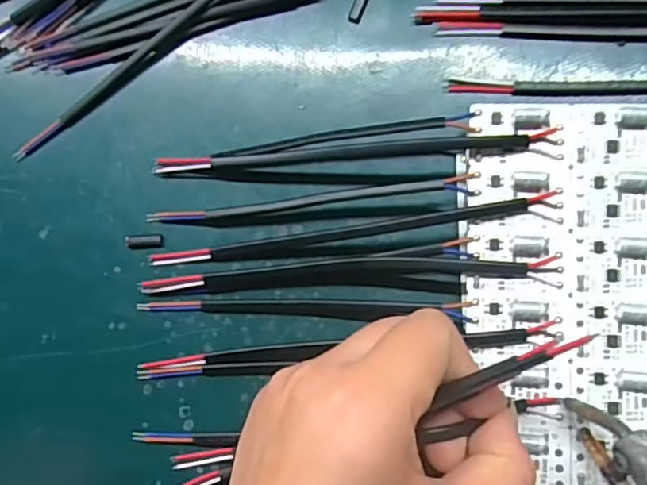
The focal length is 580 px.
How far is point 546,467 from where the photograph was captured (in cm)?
22.5

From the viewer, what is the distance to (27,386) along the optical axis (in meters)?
0.264

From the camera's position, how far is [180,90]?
0.269 m

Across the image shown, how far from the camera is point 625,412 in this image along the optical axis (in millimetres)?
224

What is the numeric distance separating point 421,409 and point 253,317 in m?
0.103

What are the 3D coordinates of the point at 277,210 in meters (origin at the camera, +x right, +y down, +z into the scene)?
(-0.021, -0.014, 0.261)

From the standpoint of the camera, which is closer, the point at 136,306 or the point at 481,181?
the point at 481,181

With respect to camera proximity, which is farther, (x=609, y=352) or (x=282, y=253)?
(x=282, y=253)

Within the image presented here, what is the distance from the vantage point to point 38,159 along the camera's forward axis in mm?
273

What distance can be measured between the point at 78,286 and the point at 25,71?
10.6 cm

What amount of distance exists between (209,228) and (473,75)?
5.33 inches

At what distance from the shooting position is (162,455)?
25.6 cm

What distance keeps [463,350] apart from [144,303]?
143mm

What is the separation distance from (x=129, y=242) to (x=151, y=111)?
0.062 metres

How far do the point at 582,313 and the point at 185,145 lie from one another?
0.185m

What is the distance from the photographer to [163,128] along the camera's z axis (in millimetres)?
269

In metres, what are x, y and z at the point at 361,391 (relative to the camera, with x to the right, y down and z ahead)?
(0.011, 0.044, 0.172)

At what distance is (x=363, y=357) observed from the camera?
183 millimetres

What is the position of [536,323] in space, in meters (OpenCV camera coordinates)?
(0.085, 0.032, 0.230)

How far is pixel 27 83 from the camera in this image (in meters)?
0.276
